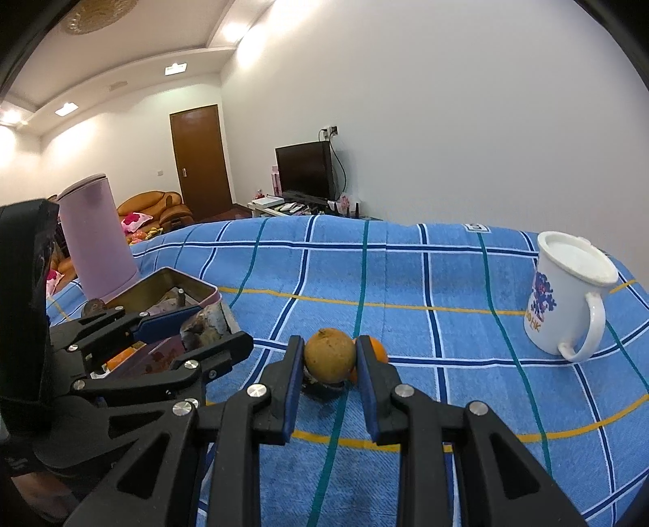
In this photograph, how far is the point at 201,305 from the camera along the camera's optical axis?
218 millimetres

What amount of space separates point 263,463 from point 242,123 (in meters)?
3.74

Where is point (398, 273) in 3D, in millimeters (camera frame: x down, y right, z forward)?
(-7, 84, 286)

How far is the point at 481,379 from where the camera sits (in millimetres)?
161

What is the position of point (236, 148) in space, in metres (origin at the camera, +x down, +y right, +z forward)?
(-2.062, -1.440, 3.346)

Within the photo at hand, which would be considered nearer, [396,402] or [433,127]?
[396,402]

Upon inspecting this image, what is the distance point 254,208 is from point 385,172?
143.9 centimetres

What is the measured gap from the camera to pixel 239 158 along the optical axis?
3332 mm

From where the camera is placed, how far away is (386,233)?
307mm

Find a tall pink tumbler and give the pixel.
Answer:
(97, 239)

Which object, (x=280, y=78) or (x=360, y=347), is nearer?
(x=360, y=347)

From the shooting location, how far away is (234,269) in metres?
0.34

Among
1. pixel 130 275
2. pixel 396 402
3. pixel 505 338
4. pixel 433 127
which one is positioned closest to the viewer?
pixel 396 402

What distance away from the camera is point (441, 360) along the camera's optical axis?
7.40 inches

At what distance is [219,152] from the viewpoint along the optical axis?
3693 mm

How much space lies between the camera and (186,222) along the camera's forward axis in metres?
2.94

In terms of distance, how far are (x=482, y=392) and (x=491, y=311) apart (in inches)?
4.57

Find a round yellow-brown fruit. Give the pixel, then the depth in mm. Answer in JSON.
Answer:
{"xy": [329, 356], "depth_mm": 104}

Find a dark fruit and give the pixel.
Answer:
(325,387)

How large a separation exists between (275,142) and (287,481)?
108.09 inches
